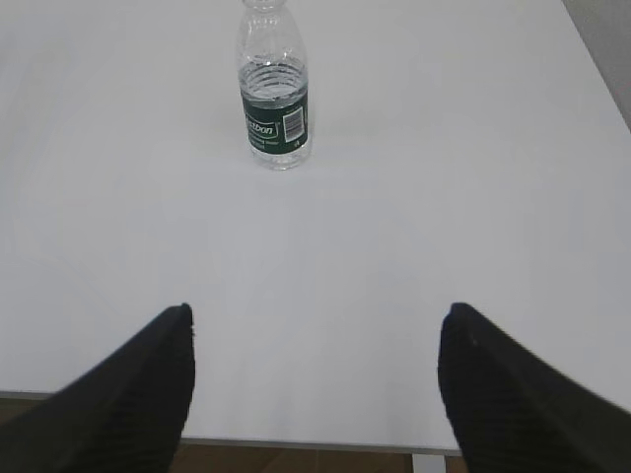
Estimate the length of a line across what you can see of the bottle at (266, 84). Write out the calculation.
Actual size ≈ 5.7 cm
Edges: (238, 85), (307, 83)
Size in pixels = sqrt((307 - 238)^2 + (85 - 83)^2) = 69 px
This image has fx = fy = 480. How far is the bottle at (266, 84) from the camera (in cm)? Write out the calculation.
Depth = focal length * actual size / size in pixels = 480 * 5.7 / 69 = 39.7 cm
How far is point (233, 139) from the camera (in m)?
0.491
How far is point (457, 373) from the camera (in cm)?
10.4
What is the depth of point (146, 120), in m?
0.509
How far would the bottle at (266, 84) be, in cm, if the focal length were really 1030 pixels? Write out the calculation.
Depth = focal length * actual size / size in pixels = 1030 * 5.7 / 69 = 85.1 cm
